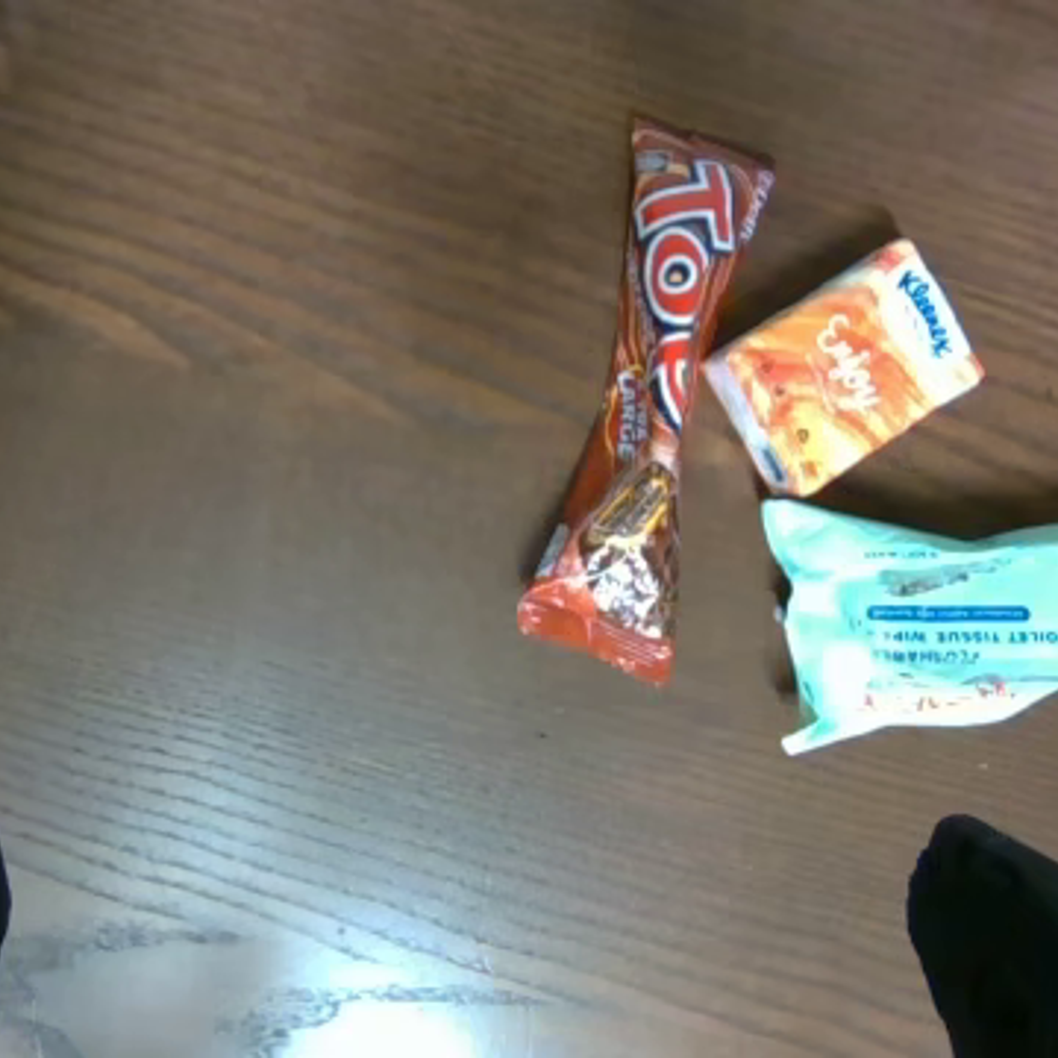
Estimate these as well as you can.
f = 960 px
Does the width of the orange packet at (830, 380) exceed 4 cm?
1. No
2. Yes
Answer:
2. Yes
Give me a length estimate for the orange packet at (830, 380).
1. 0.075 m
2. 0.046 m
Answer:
1. 0.075 m
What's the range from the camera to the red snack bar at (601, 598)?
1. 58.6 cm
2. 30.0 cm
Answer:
2. 30.0 cm
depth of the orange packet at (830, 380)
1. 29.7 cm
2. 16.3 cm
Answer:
1. 29.7 cm
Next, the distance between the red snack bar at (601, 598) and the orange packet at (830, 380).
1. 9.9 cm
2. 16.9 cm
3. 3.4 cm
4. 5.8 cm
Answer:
1. 9.9 cm
